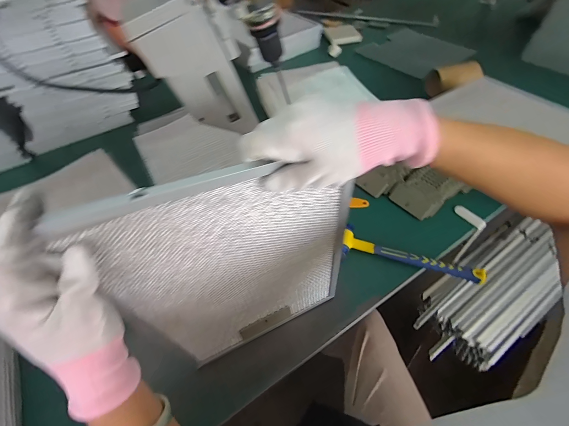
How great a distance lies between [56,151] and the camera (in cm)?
85.3

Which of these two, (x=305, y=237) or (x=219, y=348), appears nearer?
(x=305, y=237)

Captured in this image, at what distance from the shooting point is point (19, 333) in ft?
0.63

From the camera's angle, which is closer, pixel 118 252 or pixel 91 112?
pixel 118 252

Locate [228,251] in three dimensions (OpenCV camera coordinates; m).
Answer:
(-0.057, 0.039, 0.289)

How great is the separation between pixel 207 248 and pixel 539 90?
1256 mm

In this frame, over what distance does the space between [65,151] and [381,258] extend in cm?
95.4

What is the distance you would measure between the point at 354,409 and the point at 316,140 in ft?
1.89

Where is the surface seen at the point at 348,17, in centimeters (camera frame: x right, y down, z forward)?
(30.0, -92.7, 134.0)

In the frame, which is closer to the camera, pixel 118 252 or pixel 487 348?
pixel 118 252

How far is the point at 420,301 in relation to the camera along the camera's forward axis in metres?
0.67

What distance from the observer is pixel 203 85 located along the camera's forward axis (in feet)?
0.95

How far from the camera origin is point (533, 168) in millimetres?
209

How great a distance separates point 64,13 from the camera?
26.68 inches

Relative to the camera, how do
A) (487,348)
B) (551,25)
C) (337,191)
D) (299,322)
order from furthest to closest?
1. (551,25)
2. (487,348)
3. (299,322)
4. (337,191)

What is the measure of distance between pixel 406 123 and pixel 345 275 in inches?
16.14

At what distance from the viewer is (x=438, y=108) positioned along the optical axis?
0.86 m

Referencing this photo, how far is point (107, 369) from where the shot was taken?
224mm

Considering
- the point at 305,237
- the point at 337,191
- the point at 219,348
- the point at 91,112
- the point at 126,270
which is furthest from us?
the point at 91,112

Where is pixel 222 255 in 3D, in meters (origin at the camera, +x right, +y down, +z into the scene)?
(-0.063, 0.043, 0.289)

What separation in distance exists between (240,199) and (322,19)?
1.51 metres

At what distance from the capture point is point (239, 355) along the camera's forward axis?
48.1cm
